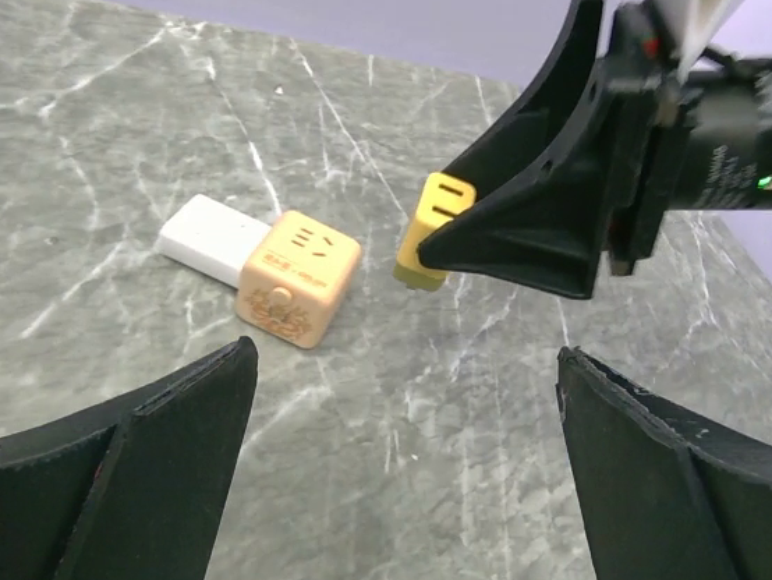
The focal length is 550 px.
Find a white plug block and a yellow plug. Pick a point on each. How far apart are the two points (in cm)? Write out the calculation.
White plug block: pixel (211, 239), depth ≈ 34.1 cm
Yellow plug: pixel (446, 197), depth ≈ 26.2 cm
Difference across the image ≈ 14.5 cm
Depth difference = 34.1 - 26.2 = 7.9 cm
Straight-line distance = sqrt(difference across the image^2 + depth difference^2) = sqrt(14.5^2 + 7.9^2) = 16.5 cm
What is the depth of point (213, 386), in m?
0.12
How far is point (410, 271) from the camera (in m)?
0.27
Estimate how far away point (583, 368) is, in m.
0.12
